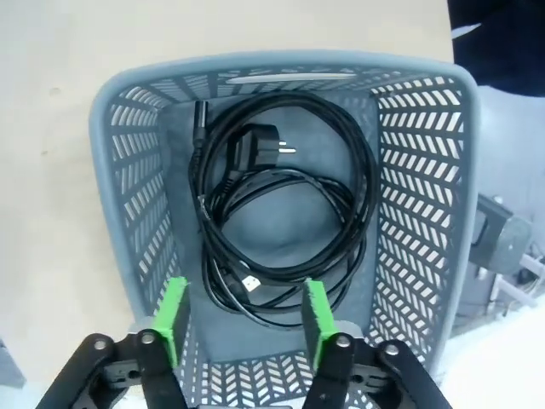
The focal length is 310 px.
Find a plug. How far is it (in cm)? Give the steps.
Pixel: (254, 149)
Endpoints: (248, 124), (263, 169)
Apparent span = √((263 - 248)² + (169 - 124)²) = 47 px
Physical span ≈ 3.7 cm
Depth = focal length · physical span / apparent span = 310 · 3.7 / 47 = 24.4 cm
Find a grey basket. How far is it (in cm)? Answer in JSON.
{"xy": [413, 106], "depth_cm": 22.0}
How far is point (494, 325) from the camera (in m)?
1.593
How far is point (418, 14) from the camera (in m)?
0.251
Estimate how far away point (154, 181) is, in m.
0.221
